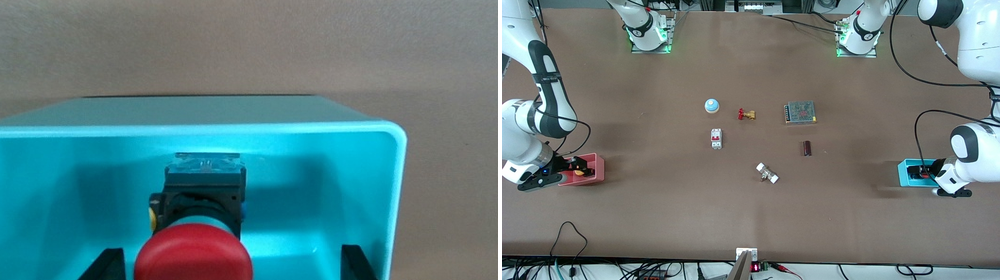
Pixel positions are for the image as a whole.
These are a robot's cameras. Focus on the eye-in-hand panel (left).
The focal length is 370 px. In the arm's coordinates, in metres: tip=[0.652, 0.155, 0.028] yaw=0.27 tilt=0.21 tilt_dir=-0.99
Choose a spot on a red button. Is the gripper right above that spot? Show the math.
Red button: at (193, 272)
Where the gripper would land: (234, 211)
Error right in the picture ≈ -0.012 m
Error up in the picture ≈ 0.027 m (measured in the arm's xy plane; from this camera angle, the point appears below the landing spot)
Picture right, in the arm's axes = (cos(yaw), sin(yaw)) = (cos(0.27), sin(0.27)) = (0.964, 0.267)
Picture up, in the arm's axes = (-sin(yaw), cos(yaw)) = (-0.267, 0.964)
Move = error right × picture right + error up × picture up = -0.012 × (0.964, 0.267) + 0.027 × (-0.267, 0.964) = (-0.019, 0.023) m
Target = tip + move = (0.652, 0.155) + (-0.019, 0.023) = (0.633, 0.178) m
Length of the move = √((-0.019)² + 0.023²) = 0.030 m
Lined up (within 0.02 m)? 0.030 ≥ 0.02, so no
